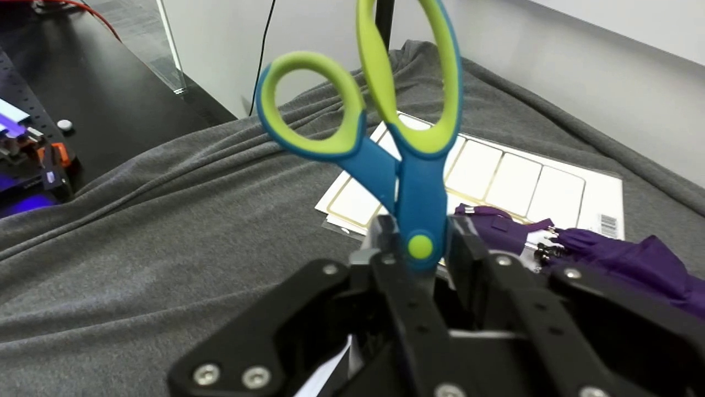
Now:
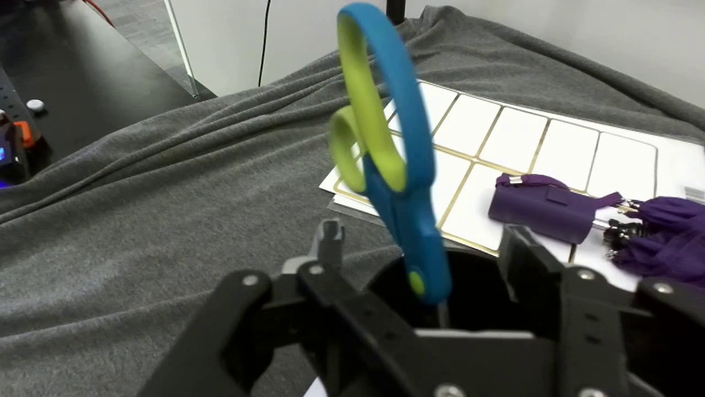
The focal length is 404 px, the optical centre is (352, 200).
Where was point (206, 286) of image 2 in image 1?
[227, 290]
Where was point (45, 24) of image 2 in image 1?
[59, 39]
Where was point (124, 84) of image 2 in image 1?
[140, 105]
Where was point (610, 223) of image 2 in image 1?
[538, 245]
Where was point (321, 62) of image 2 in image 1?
[316, 92]
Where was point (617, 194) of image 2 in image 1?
[548, 220]
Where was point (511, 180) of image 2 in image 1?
[466, 209]
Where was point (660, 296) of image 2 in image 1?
on the gripper
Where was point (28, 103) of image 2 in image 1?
[59, 124]
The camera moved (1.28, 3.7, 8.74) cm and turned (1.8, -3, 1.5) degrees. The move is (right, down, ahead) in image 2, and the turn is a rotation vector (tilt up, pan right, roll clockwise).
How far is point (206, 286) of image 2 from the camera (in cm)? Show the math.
In image 1: (227, 290)
Lens distortion: small
Corrected for the turn = (227, 290) rotated by (-1.8, 3, -1.5) degrees = (252, 305)
Parallax in x = 252 - 206 = 46 px
Pixels from centre = 252 - 352 = -100 px
Depth = (focal length · move right - pixels from centre · move ahead) / parallax = (404 · 1.28 - (-100) · 8.74) / 46 = (517.12 - (-874)) / 46 = 1391.12 / 46 = 30.2 cm
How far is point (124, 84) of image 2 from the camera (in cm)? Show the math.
In image 1: (140, 105)
Lens distortion: small
Corrected for the turn = (140, 105) rotated by (-1.8, 3, -1.5) degrees = (165, 126)
Parallax in y = 126 - 84 = 42 px
Pixels from centre = 126 - 200 = -74 px
Depth = (focal length · move down - pixels from centre · move ahead) / parallax = (404 · 3.7 - (-74) · 8.74) / 42 = (1494.8 - (-646.76)) / 42 = 2141.56 / 42 = 51.0 cm
